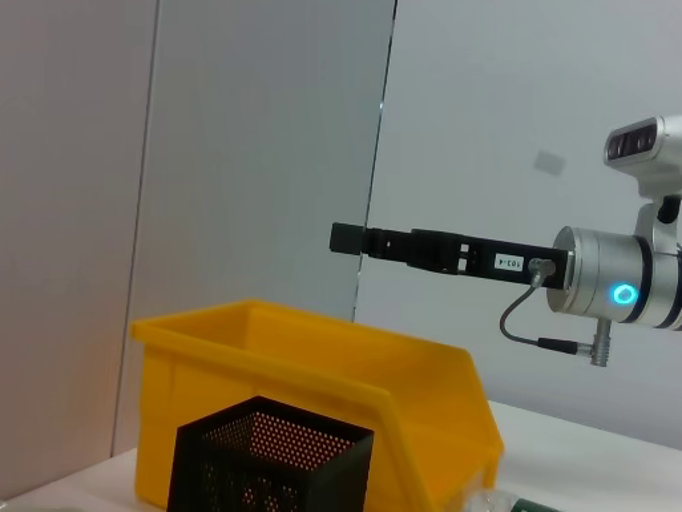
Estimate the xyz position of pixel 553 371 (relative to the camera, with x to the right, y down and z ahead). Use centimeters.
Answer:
(23.3, 12.7, 89.1)

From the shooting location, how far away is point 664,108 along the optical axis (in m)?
0.831

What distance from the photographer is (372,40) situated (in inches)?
35.08

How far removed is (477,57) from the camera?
897mm

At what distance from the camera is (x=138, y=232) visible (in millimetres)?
593

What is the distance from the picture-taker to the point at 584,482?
2.239 feet

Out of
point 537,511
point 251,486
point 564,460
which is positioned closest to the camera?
point 251,486

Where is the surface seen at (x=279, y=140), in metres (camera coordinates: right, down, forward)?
(-0.057, -0.108, 0.749)

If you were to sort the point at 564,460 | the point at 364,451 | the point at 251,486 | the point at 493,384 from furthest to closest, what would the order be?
the point at 493,384 > the point at 564,460 > the point at 364,451 > the point at 251,486

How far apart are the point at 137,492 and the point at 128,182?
0.692 ft

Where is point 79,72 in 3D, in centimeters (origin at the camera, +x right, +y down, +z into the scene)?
(-16.5, -11.6, 51.5)

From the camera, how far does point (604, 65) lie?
0.849m

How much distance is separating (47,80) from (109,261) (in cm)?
13.5

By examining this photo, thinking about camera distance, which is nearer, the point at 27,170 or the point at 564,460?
the point at 27,170

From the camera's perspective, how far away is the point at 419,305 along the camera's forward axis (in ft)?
3.096

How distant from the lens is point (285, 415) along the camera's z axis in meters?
0.433

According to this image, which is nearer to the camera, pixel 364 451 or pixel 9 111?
pixel 364 451

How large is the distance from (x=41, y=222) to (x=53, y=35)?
115 mm

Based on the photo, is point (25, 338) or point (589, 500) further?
point (589, 500)

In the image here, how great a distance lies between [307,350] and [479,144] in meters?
0.396

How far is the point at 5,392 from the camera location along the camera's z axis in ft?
1.671

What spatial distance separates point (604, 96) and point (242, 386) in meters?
0.553

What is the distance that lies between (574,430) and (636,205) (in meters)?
0.241
